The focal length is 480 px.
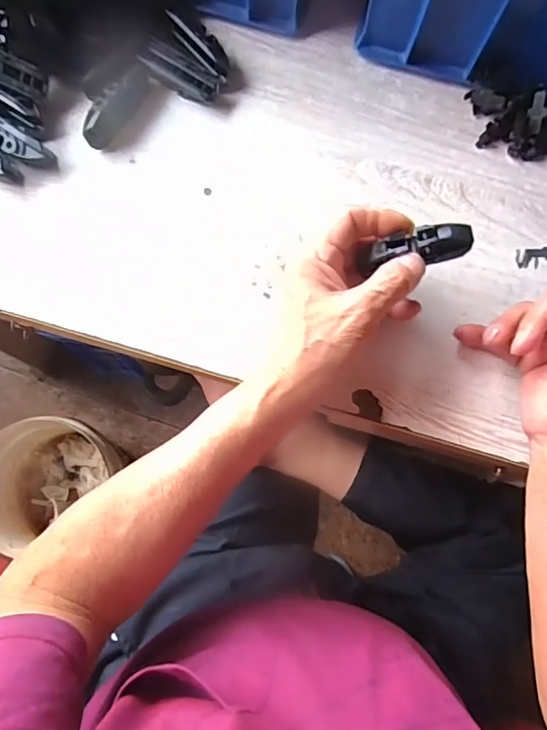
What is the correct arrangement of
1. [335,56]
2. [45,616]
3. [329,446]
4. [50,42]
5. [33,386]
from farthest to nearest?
[33,386] > [329,446] > [335,56] > [50,42] > [45,616]

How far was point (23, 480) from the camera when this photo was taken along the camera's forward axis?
3.098 ft

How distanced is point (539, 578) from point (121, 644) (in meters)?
0.359

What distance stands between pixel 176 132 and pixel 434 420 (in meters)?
0.306

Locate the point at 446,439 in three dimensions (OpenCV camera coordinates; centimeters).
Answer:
(13.1, 5.9, 36.7)

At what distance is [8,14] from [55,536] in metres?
0.370

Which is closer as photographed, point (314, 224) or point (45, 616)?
point (45, 616)

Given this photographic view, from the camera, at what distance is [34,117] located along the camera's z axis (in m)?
0.389

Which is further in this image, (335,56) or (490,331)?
(335,56)

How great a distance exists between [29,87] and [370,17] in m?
0.263

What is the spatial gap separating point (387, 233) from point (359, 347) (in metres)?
0.084

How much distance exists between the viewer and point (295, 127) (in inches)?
16.34

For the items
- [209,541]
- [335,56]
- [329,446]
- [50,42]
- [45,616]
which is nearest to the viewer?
[45,616]

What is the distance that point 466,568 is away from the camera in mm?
508

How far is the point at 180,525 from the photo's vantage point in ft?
1.011

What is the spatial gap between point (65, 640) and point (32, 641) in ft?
0.069

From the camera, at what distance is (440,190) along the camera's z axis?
411mm

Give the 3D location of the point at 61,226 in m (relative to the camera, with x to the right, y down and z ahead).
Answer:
(-0.178, -0.112, 0.412)

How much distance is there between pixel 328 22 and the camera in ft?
1.440

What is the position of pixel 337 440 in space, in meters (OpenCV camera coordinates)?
(0.071, 0.087, 0.535)

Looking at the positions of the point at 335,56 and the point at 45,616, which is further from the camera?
the point at 335,56

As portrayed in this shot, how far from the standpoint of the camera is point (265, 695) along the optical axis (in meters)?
0.271

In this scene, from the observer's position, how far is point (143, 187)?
1.322ft
